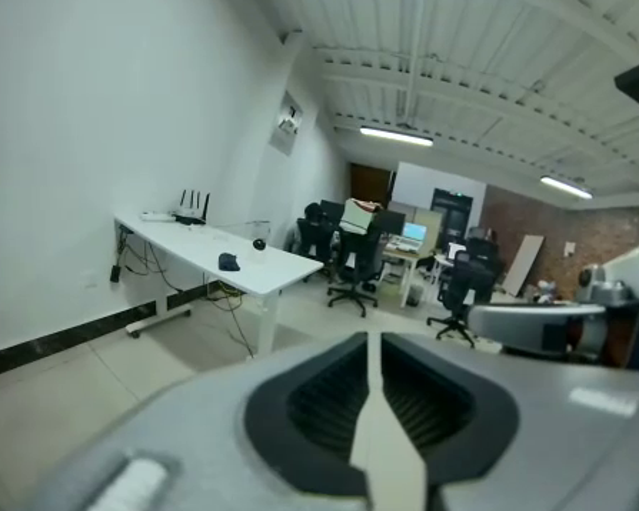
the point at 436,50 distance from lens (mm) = 1318
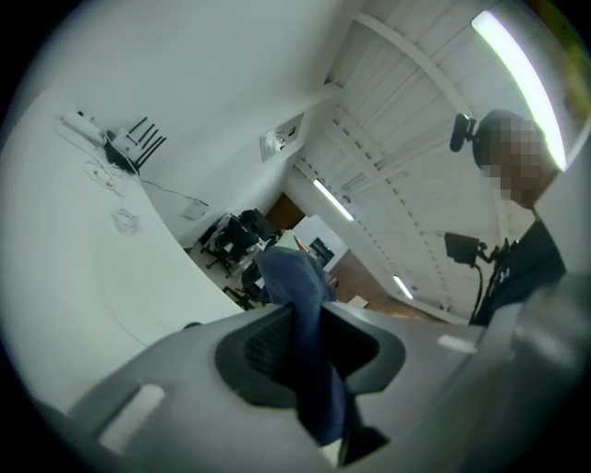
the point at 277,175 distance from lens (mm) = 3092
